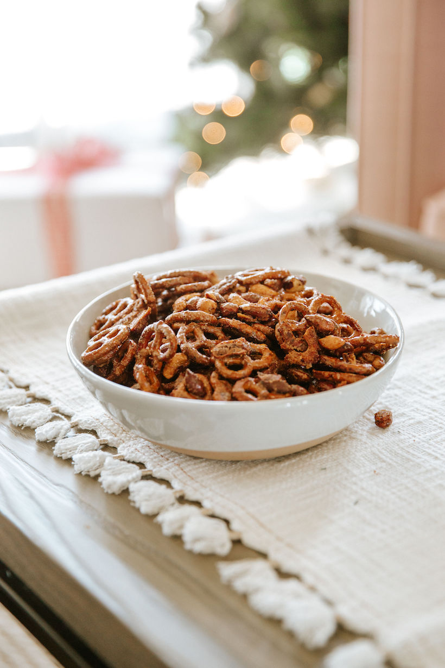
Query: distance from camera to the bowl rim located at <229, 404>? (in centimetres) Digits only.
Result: 55.6
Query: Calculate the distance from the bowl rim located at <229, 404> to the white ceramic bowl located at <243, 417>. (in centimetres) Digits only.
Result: 1.2
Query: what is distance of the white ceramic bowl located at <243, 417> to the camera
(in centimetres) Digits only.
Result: 56.1
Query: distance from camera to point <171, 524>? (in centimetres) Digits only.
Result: 55.3
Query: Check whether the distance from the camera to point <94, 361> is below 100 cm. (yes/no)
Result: yes
